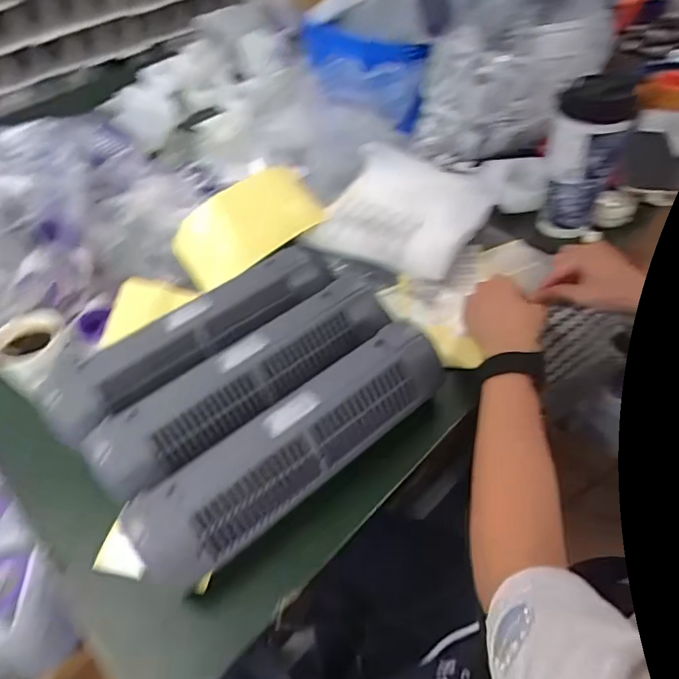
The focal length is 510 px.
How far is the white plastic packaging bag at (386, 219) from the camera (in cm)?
71.6
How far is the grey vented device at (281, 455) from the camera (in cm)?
44.3
